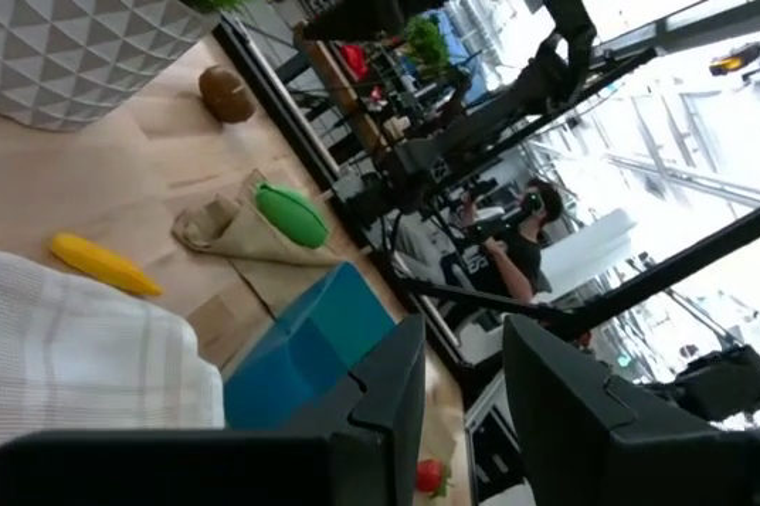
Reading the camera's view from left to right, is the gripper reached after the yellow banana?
Yes
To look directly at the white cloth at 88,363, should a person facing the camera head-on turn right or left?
Right
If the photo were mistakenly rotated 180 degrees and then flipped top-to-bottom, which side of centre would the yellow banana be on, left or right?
Right
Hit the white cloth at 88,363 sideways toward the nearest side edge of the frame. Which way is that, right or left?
Left
